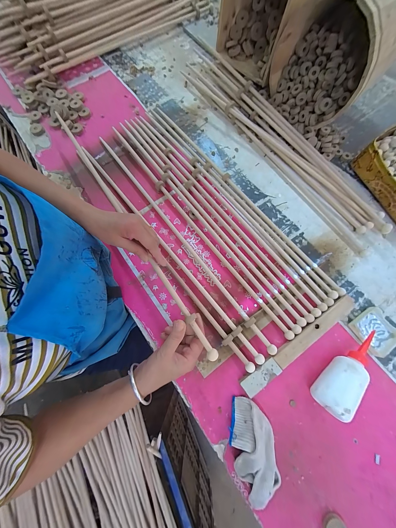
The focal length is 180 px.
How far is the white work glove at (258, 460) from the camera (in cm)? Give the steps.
Opposite edges: (243, 396), (262, 510)
Actual size ~ 20.2 cm
Size in pixels = sqrt((262 - 243)**2 + (510 - 396)**2) = 116 px
Distance = focal length * actual size / size in pixels = 180 * 20.2 / 116 = 31.3 cm
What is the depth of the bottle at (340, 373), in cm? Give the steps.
Opposite edges: (375, 331), (319, 404)
Actual size ~ 17.4 cm
Size in pixels = sqrt((375 - 319)**2 + (404 - 331)**2) = 92 px
Distance = focal length * actual size / size in pixels = 180 * 17.4 / 92 = 34.0 cm
